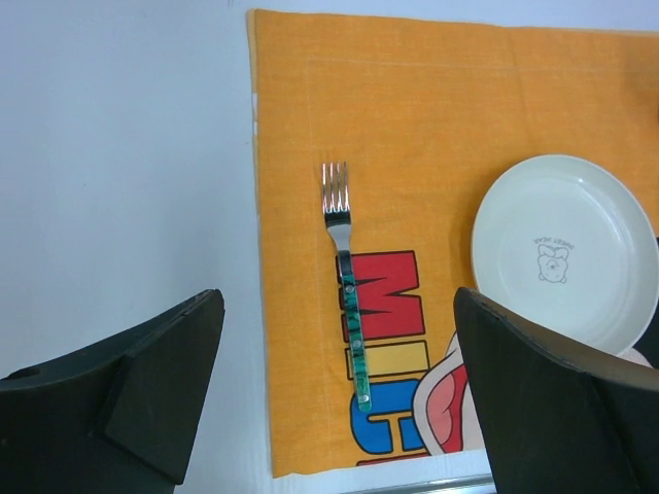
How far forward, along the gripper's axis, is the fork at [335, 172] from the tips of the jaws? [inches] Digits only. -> 8.1
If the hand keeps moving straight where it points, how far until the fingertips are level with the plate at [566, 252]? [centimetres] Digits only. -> 17.0
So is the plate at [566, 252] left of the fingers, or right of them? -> right
